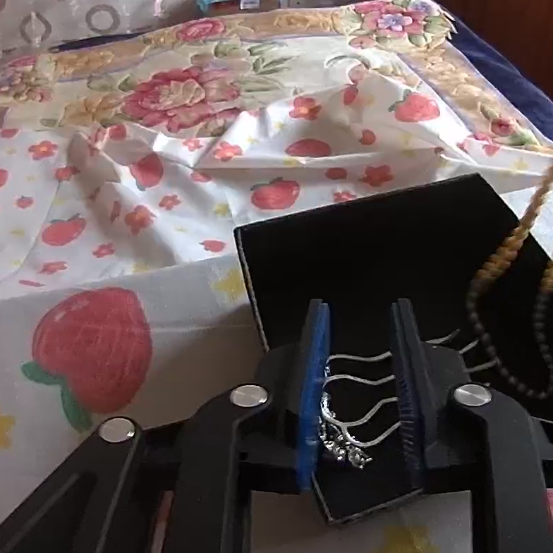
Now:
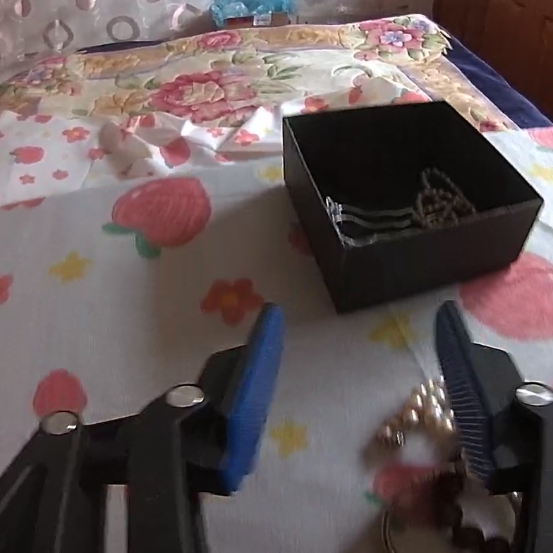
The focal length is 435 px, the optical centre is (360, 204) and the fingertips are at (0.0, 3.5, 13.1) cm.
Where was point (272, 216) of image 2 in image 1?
[234, 354]
